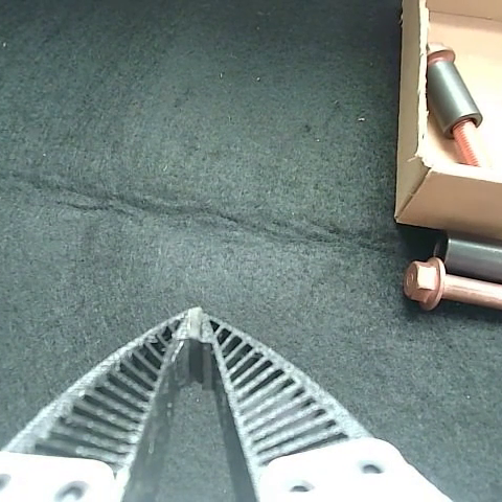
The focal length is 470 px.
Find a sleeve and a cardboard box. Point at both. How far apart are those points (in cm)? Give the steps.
Sleeve: at (489, 260), depth ≈ 18.1 cm
Cardboard box: at (495, 200), depth ≈ 17.3 cm
Offset across the image ≈ 2.2 cm
Depth offset = 18.1 - 17.3 = 0.8 cm
Straight-line distance = √(offset across the image² + depth offset²) = √(2.2² + 0.8²) = 2.3 cm
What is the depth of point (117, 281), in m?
0.179
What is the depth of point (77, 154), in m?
0.200
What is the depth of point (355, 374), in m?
0.171
